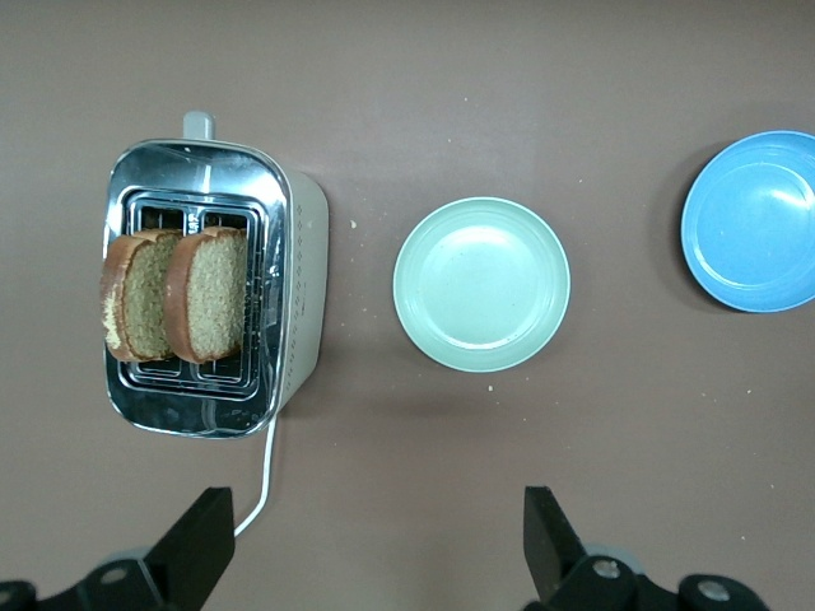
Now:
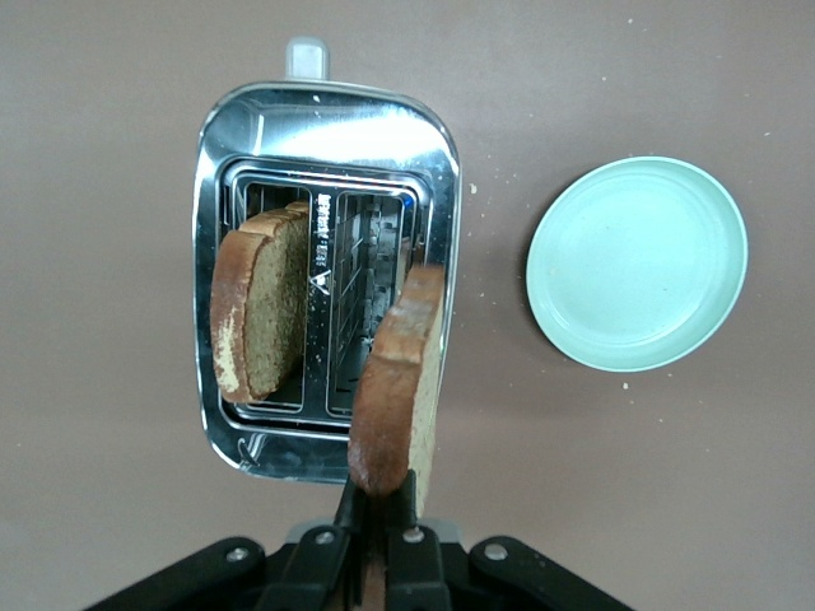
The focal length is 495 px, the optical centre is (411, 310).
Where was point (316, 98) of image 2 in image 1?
[187, 149]
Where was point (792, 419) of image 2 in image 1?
[638, 418]
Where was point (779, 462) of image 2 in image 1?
[632, 458]
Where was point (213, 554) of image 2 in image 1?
on the gripper
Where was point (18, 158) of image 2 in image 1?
[3, 202]
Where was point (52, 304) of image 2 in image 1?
[19, 317]
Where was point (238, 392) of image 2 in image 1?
[121, 349]
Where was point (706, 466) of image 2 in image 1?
[569, 462]
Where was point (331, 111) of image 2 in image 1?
[197, 157]
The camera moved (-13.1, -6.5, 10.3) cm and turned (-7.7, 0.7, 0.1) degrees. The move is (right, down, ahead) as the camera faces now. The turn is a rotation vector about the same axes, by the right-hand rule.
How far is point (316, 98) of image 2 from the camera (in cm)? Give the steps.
In image 1: (187, 149)
Lens distortion: small
With the camera's turn undone = (187, 149) rotated by (7.7, -0.7, -0.1) degrees = (167, 71)
Parallax in x = 167 - 316 = -149 px
Pixels from centre = 167 - 411 = -244 px
Depth = (focal length * move right - pixels from centre * move ahead) / parallax = (495 * (-13.1) - (-244) * 10.3) / (-149) = (-6484.5 - (-2513.2)) / (-149) = -3971.3 / (-149) = 26.7 cm
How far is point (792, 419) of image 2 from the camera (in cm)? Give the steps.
In image 1: (638, 418)
Lens distortion: small
With the camera's turn undone = (638, 418) rotated by (7.7, -0.7, -0.1) degrees = (626, 349)
Parallax in x = 626 - 792 = -166 px
Pixels from centre = 626 - 411 = 215 px
Depth = (focal length * move right - pixels from centre * move ahead) / parallax = (495 * (-13.1) - 215 * 10.3) / (-166) = (-6484.5 - 2214.5) / (-166) = -8699 / (-166) = 52.4 cm
